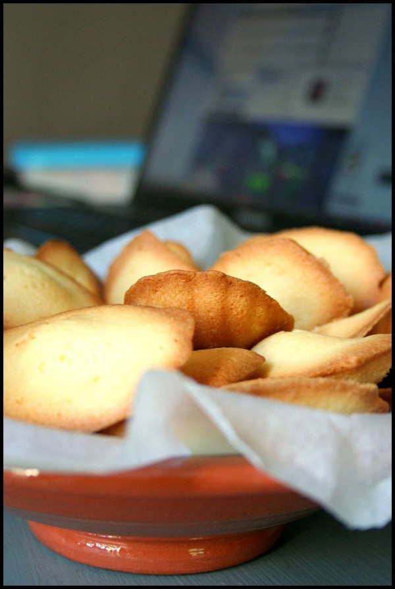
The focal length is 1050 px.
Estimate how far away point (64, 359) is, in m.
0.380
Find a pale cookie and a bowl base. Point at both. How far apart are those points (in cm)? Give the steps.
Pale cookie: pixel (214, 306), depth ≈ 41.7 cm
Bowl base: pixel (157, 549), depth ≈ 41.0 cm
Difference across the image ≈ 9.7 cm
Depth difference = 41.7 − 41.0 = 0.7 cm
Straight-line distance = √(difference across the image² + depth difference²) = √(9.7² + 0.7²) = 9.7 cm
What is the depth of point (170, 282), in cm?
41.7
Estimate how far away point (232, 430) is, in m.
0.344
